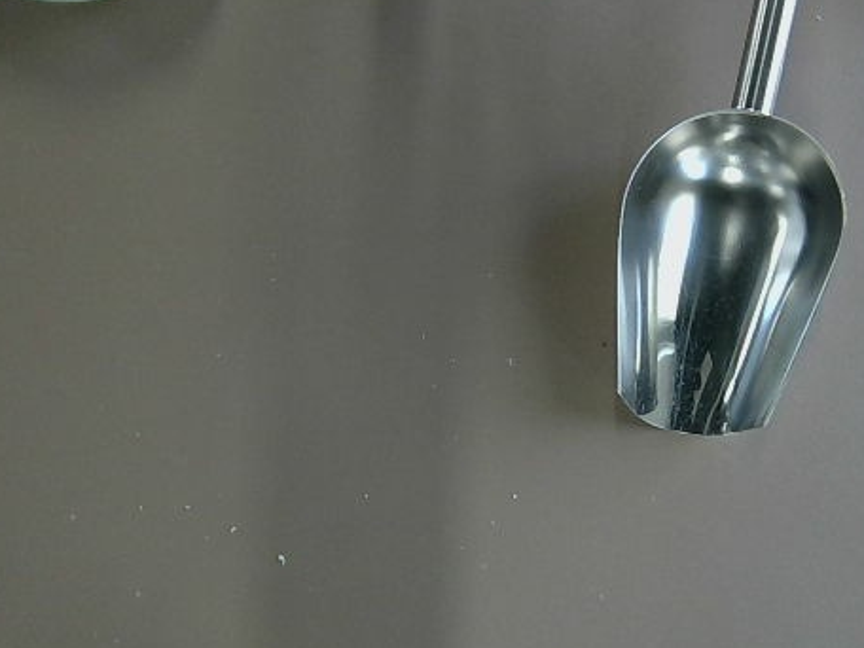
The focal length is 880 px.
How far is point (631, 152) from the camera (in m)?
0.424
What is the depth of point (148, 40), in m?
0.432
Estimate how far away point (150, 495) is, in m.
0.416
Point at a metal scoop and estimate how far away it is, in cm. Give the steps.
Location: (734, 213)
Endpoints: (659, 140), (842, 197)
Apparent span = sqrt((842 - 659)**2 + (197 - 140)**2) = 192 px
Physical span ~ 8.2 cm
Distance from the camera = focal length * physical span / apparent span = 880 * 8.2 / 192 = 37.6 cm
